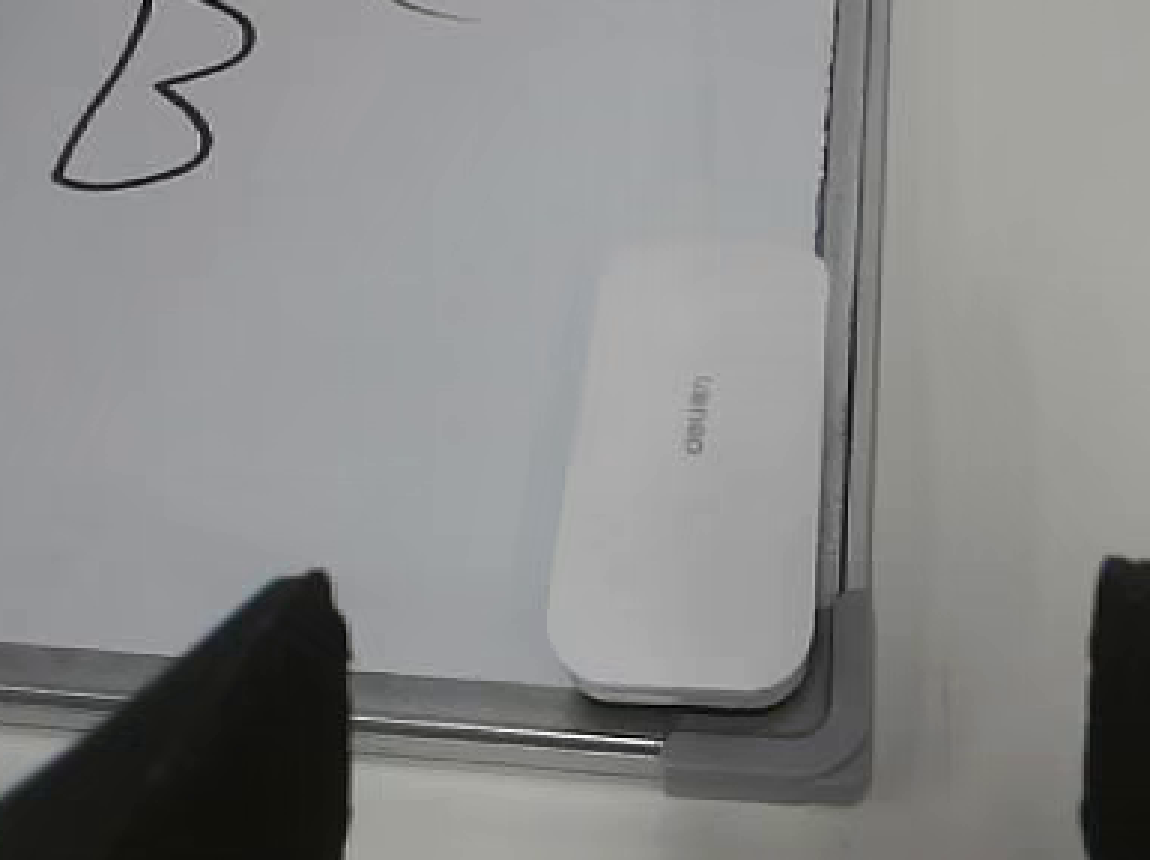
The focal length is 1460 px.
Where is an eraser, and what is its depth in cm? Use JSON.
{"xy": [694, 467], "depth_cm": 36.0}
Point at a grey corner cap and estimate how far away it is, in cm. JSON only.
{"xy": [831, 748], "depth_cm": 32.2}
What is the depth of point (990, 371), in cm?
39.8
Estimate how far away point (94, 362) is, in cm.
40.1
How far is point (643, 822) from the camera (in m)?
0.325
